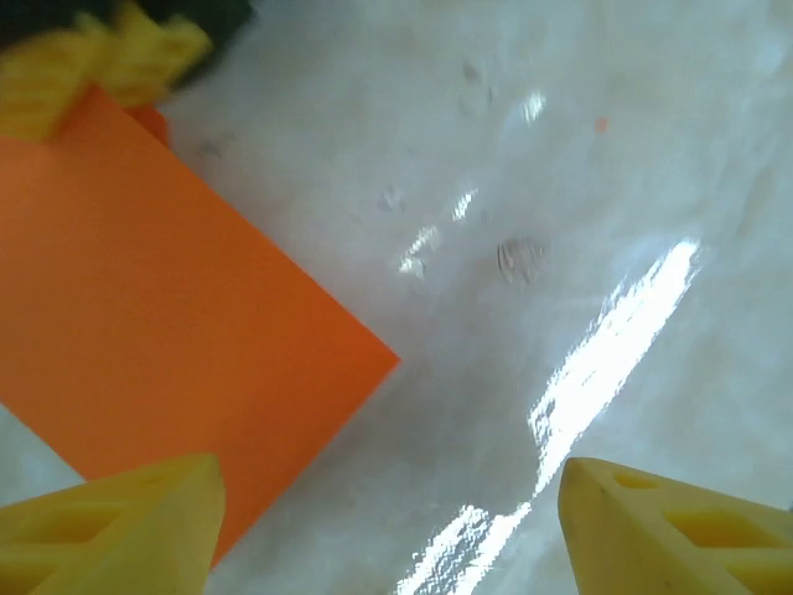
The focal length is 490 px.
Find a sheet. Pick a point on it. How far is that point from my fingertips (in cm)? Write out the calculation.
Where the fingertips would meet: pixel (392, 479), depth ≈ 9.4 cm
Sheet: pixel (161, 322), depth ≈ 12.5 cm
Ahead = object depth − fingertip depth = 12.5 − 9.4 = 3.1 cm
Right of the fingertips ≈ -5.9 cm
Down from the fingertips ≈ -2.9 cm
Distance = √(ahead² + right² + down²) = √(3.1² + (-5.9)² + (-2.9)²) = 7.3 cm
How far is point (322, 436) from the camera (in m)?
0.122
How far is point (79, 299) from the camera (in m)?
0.127
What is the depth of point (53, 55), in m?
0.094
